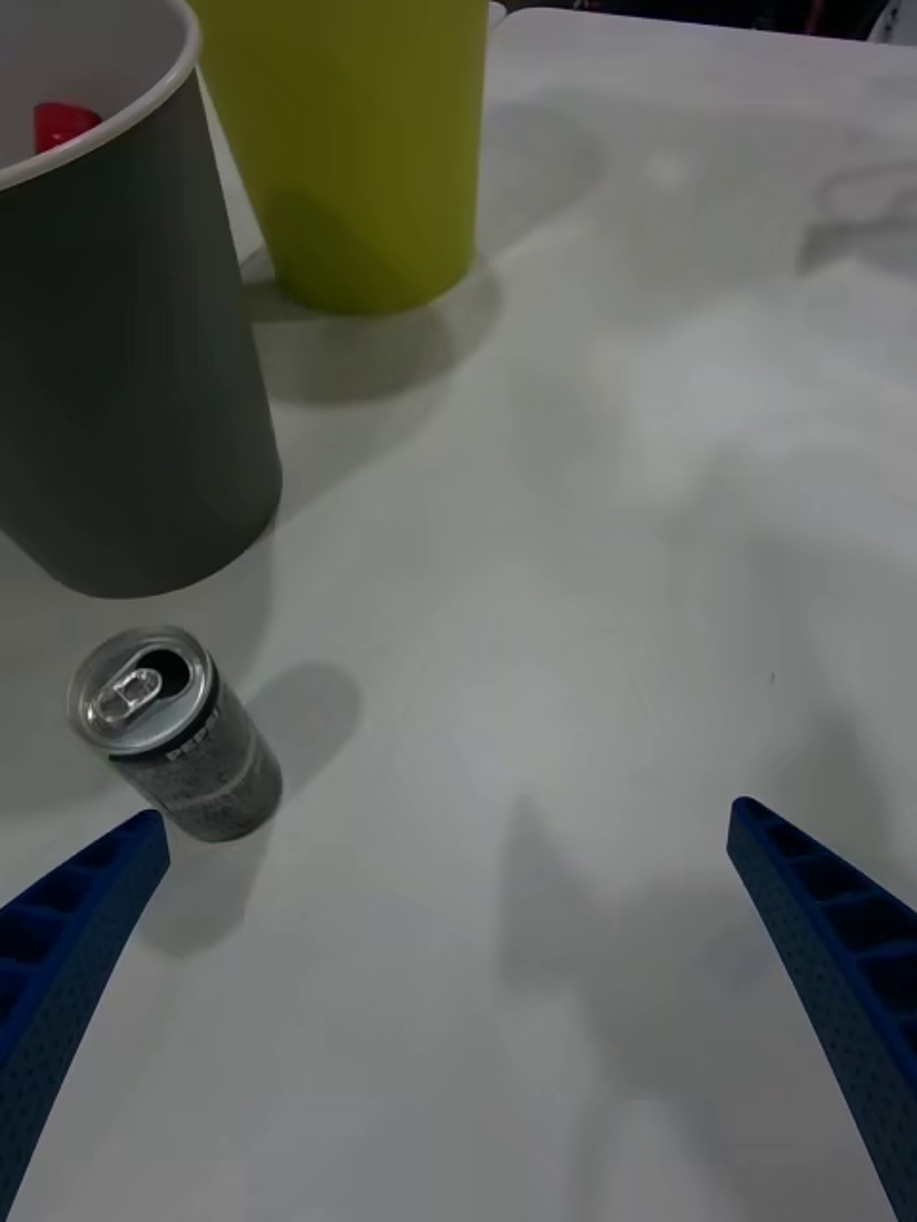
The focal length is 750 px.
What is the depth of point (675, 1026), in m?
0.292
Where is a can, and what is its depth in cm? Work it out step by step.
Location: (174, 736)
Edge pixels: (131, 785), (228, 688)
Apparent size = sqrt((228 - 131)^2 + (785 - 688)^2) = 137 px
True size ≈ 5.0 cm
Distance = focal length * true size / apparent size = 750 * 5.0 / 137 = 27.4 cm
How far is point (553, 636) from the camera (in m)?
0.389
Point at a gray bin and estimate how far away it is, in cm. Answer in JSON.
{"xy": [113, 384], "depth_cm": 29.9}
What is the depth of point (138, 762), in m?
0.261
